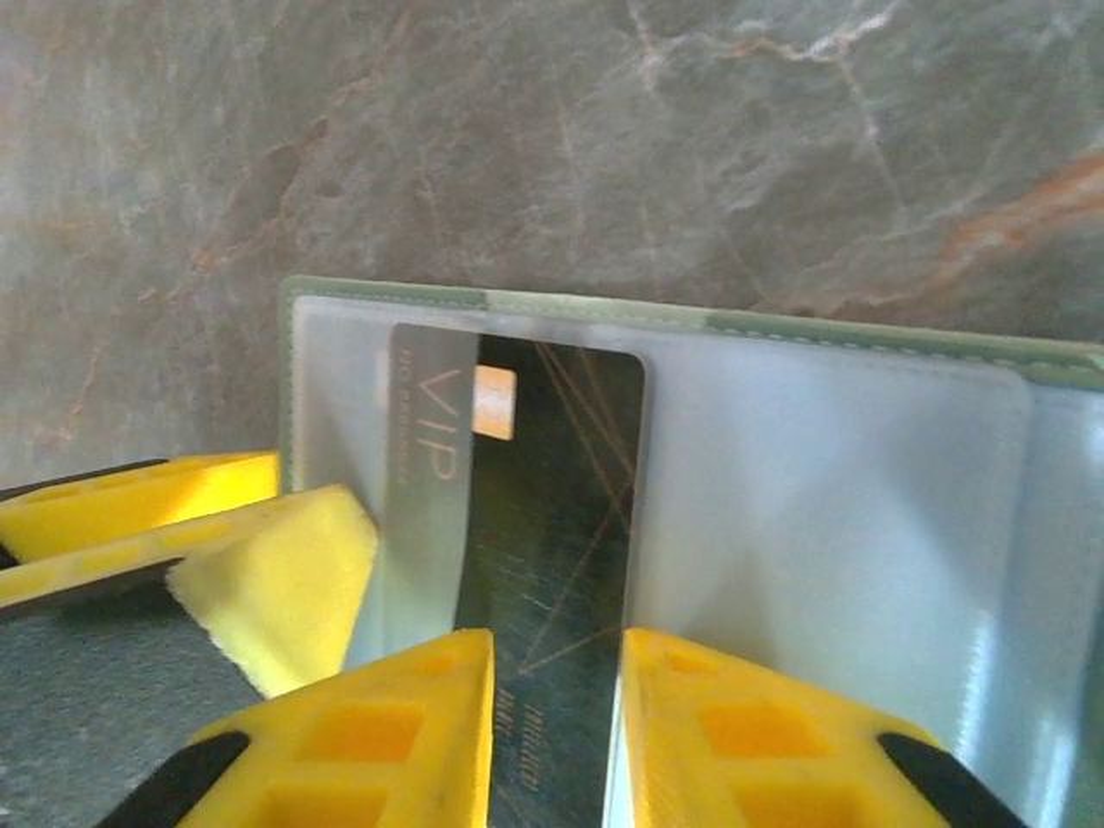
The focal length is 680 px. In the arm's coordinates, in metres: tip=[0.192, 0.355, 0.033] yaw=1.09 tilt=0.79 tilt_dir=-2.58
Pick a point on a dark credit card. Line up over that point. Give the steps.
Dark credit card: pixel (552, 501)
Spot straight below the gripper: (599, 641)
Error right in the picture ~ -0.009 m
Error up in the picture ~ 0.020 m
Picture right, in the arm's axes = (cos(yaw), sin(yaw)) = (cos(1.09), sin(1.09)) = (0.462, 0.887)
Picture up, in the arm's axes = (-sin(yaw), cos(yaw)) = (-0.887, 0.462)
Move = error right * picture right + error up * picture up = -0.009 * (0.462, 0.887) + 0.020 * (-0.887, 0.462) = (-0.022, 0.001) m
Target = tip + move = (0.192, 0.355) + (-0.022, 0.001) = (0.170, 0.356) m
Distance to move = sqrt((-0.022)**2 + 0.001**2) = 0.022 m
Lined up to begin with (within 0.02 m)? 0.022 >= 0.02, so no
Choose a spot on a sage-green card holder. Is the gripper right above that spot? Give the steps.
Sage-green card holder: pixel (828, 332)
Spot straight below the gripper: (599, 641)
Error right in the picture ~ 0.029 m
Error up in the picture ~ 0.044 m
Picture right, in the arm's axes = (cos(yaw), sin(yaw)) = (cos(1.09), sin(1.09)) = (0.462, 0.887)
Picture up, in the arm's axes = (-sin(yaw), cos(yaw)) = (-0.887, 0.462)
Move = error right * picture right + error up * picture up = 0.029 * (0.462, 0.887) + 0.044 * (-0.887, 0.462) = (-0.026, 0.046) m
Target = tip + move = (0.192, 0.355) + (-0.026, 0.046) = (0.166, 0.401) m
Distance to move = sqrt((-0.026)**2 + 0.046**2) = 0.053 m
Lined up (within 0.02 m)? 0.053 >= 0.02, so no
